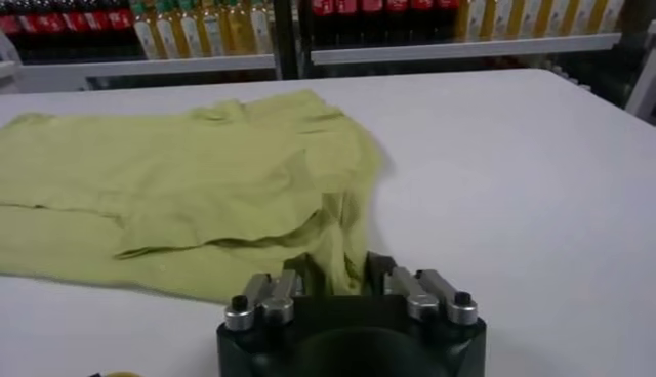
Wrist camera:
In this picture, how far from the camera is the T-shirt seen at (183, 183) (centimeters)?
Roughly 33.7 centimeters.
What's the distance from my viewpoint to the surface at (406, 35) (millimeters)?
Roughly 1008 millimeters.
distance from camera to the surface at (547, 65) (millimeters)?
Roughly 1175 millimeters.
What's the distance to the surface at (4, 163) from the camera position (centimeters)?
Roughly 39.3 centimeters.
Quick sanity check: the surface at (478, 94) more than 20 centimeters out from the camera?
Yes.
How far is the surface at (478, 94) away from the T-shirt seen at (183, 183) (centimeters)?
Roughly 41.1 centimeters.
